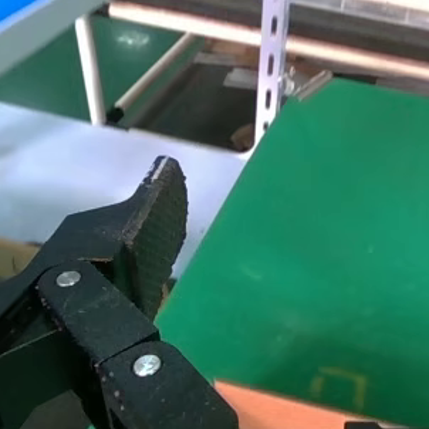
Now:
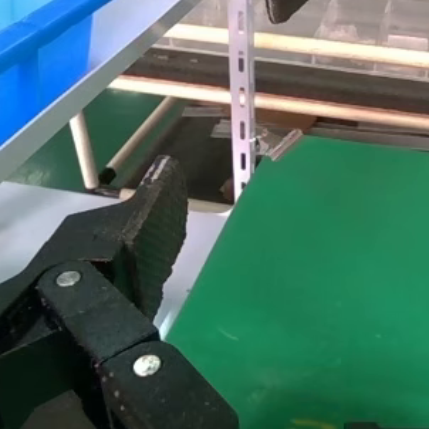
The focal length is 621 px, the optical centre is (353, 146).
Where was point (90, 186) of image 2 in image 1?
[97, 122]
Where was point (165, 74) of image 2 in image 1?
[185, 7]
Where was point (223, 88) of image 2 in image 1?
[248, 25]
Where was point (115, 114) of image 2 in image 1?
[121, 60]
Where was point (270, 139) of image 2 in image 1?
[298, 78]
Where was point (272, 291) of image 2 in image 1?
[297, 233]
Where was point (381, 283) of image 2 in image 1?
[414, 233]
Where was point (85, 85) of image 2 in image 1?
out of view
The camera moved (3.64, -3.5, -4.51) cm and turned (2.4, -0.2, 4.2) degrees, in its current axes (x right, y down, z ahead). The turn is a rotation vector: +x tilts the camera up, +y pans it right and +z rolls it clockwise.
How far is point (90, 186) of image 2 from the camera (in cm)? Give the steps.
In image 1: (97, 122)
Lens distortion: small
Without the rotation = (97, 122) rotated by (-2.4, 0.2, -4.2) degrees = (99, 167)
Shift in y = 167 - 186 = -19 px
Pixels from centre = 167 - 146 = 21 px
Depth = (focal length * move down - pixels from centre * move ahead) / shift = (621 * (-3.5) - 21 * (-4.51)) / (-19) = (-2173.5 - (-94.71)) / (-19) = -2078.79 / (-19) = 109.4 cm
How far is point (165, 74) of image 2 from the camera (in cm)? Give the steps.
In image 1: (185, 7)
Lens distortion: small
Without the rotation = (185, 7) rotated by (-2.4, 0.2, -4.2) degrees = (180, 47)
Shift in y = 47 - 74 = -27 px
Pixels from centre = 47 - 146 = -99 px
Depth = (focal length * move down - pixels from centre * move ahead) / shift = (621 * (-3.5) - (-99) * (-4.51)) / (-27) = (-2173.5 - 446.49) / (-27) = -2619.99 / (-27) = 97.0 cm
